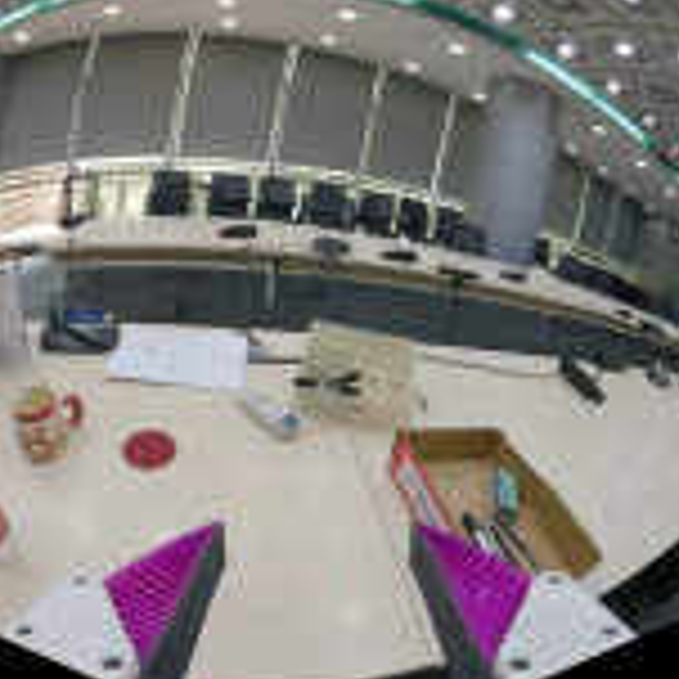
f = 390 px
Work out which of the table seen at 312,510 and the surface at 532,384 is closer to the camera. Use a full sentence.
Of the table seen at 312,510 and the surface at 532,384, the shallower in depth is the table seen at 312,510.
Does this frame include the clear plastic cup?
no
